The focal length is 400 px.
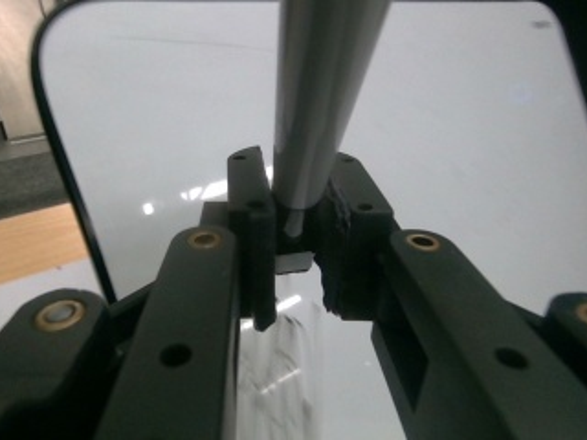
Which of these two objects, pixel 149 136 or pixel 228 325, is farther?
pixel 149 136

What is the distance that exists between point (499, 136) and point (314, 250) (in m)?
0.220

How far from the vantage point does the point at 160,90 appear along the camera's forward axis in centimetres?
15.2

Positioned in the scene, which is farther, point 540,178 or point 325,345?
point 540,178

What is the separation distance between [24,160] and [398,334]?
1.535 m

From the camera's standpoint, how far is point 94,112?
13.7 cm

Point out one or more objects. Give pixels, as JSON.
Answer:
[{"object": "silver marker", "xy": [316, 110]}]

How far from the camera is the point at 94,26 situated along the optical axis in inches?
5.60

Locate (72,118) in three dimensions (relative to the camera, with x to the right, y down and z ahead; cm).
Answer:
(-7.7, -3.5, 13.3)

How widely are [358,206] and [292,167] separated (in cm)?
1.9

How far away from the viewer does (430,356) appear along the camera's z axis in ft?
0.213

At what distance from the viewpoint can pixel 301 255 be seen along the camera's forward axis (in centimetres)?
10.6

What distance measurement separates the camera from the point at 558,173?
11.97 inches

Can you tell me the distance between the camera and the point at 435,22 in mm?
254

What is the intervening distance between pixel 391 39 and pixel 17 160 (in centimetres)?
143.5

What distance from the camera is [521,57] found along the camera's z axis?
304mm

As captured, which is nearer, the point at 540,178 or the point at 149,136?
the point at 149,136

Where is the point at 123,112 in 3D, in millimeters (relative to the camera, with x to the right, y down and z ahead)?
(-63, -40, 143)
